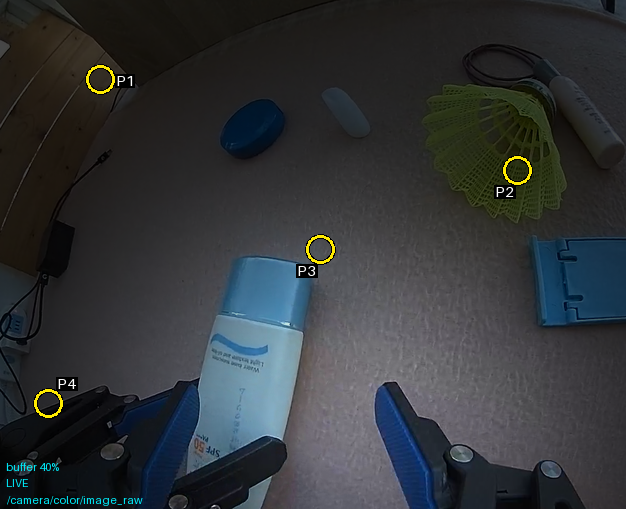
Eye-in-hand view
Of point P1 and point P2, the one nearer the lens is point P2.
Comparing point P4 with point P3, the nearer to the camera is point P3.
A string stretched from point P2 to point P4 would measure 17.6 in.
